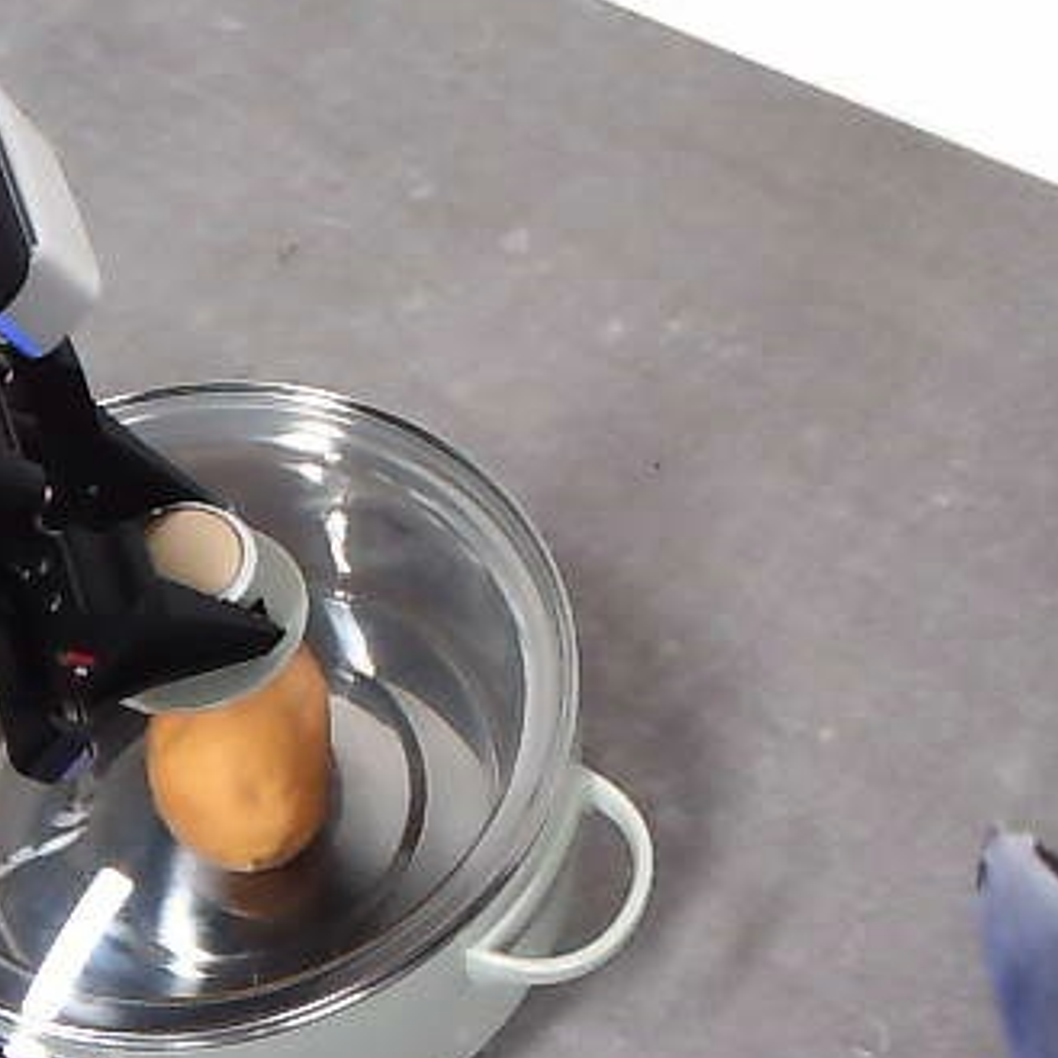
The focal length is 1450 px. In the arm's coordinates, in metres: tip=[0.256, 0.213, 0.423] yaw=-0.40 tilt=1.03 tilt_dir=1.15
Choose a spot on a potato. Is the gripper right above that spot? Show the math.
Potato: at (239, 750)
Going straight down, the gripper lands: below the image
Gap right in the image ≈ -0.068 m
Gap up in the image ≈ 0.189 m
Image right, in the arm's axes = (cos(yaw), sin(yaw)) = (cos(-0.40), sin(-0.40)) = (0.921, -0.389)
Image up, in the arm's axes = (-sin(yaw), cos(yaw)) = (0.389, 0.921)
Move = gap right · image right + gap up · image up = -0.068 · (0.921, -0.389) + 0.189 · (0.389, 0.921) = (0.011, 0.201) m
Target = tip + move = (0.256, 0.213) + (0.011, 0.201) = (0.267, 0.414) m
Distance to move = √(0.011² + 0.201²) = 0.201 m
Lined up (within 0.02 m)? 0.201 ≥ 0.02, so no
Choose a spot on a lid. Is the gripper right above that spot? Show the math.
Lid: at (422, 622)
Going straight down, the gripper lands: below the image
Gap right in the image ≈ -0.009 m
Gap up in the image ≈ 0.256 m
Image right, in the arm's axes = (cos(yaw), sin(yaw)) = (cos(-0.40), sin(-0.40)) = (0.921, -0.389)
Image up, in the arm's axes = (-sin(yaw), cos(yaw)) = (0.389, 0.921)
Move = gap right · image right + gap up · image up = -0.009 · (0.921, -0.389) + 0.256 · (0.389, 0.921) = (0.091, 0.239) m
Target = tip + move = (0.256, 0.213) + (0.091, 0.239) = (0.347, 0.452) m
Distance to move = √(0.091² + 0.239²) = 0.256 m
Lined up (within 0.02 m)? 0.256 ≥ 0.02, so no
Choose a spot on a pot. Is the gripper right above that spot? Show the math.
Pot: at (390, 1056)
Going straight down, the gripper lands: below the image
Gap right in the image ≈ -0.014 m
Gap up in the image ≈ 0.097 m
Image right, in the arm's axes = (cos(yaw), sin(yaw)) = (cos(-0.40), sin(-0.40)) = (0.921, -0.389)
Image up, in the arm's axes = (-sin(yaw), cos(yaw)) = (0.389, 0.921)
Move = gap right · image right + gap up · image up = -0.014 · (0.921, -0.389) + 0.097 · (0.389, 0.921) = (0.025, 0.095) m
Target = tip + move = (0.256, 0.213) + (0.025, 0.095) = (0.281, 0.308) m
Distance to move = √(0.025² + 0.095²) = 0.098 m
Lined up (within 0.02 m)? 0.098 ≥ 0.02, so no
